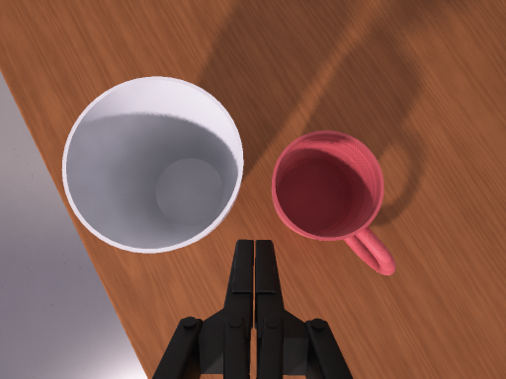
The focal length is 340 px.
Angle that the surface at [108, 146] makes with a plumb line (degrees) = 8
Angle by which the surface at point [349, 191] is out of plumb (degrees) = 7
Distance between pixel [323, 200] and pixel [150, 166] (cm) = 14
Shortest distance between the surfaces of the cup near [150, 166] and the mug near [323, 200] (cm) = 2
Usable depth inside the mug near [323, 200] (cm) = 7
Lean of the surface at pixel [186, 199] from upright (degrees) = 90
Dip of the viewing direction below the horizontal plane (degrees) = 81
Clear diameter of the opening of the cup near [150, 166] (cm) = 9
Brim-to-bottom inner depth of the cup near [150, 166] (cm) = 11
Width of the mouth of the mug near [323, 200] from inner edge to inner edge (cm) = 7
